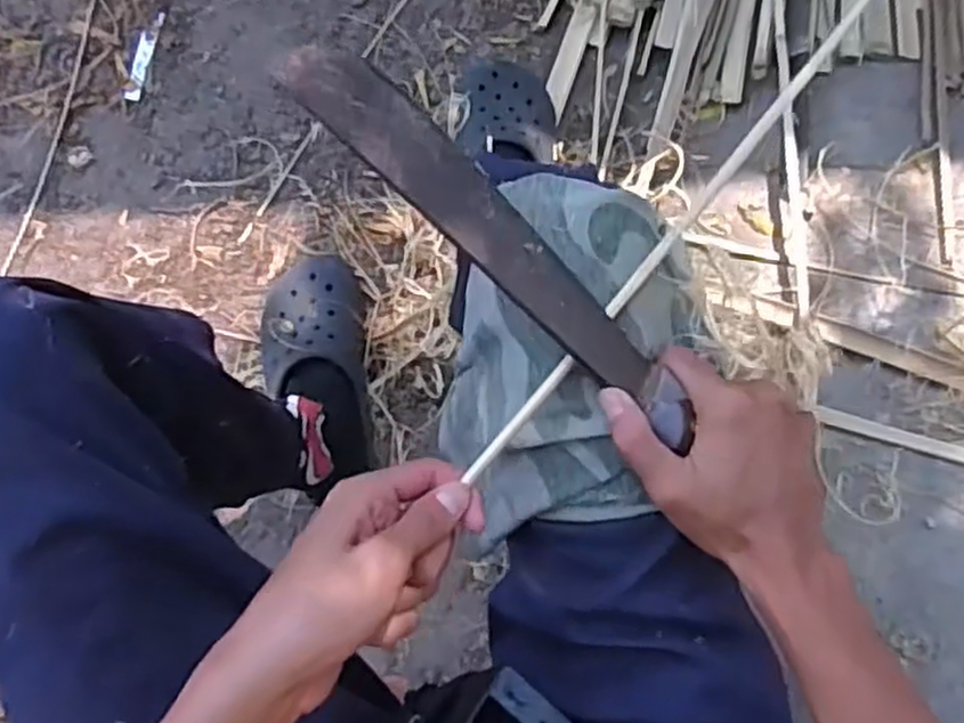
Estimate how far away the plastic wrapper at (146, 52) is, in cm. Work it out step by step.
Edge pixels: (159, 12), (132, 103)
True size ≈ 13.4 cm
Apparent size = √((159 − 132)² + (103 − 12)²) = 95 px
Focal length ≈ 850 px
Depth = focal length × true size ÷ apparent size = 850 × 13.4 ÷ 95 = 119.9 cm
